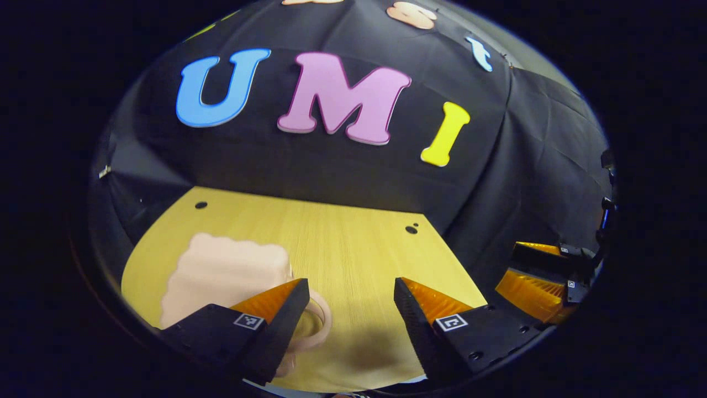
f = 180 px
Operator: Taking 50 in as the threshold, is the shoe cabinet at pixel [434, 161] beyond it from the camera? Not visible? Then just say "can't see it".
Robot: can't see it
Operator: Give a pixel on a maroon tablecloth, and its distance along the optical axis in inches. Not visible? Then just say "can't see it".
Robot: can't see it
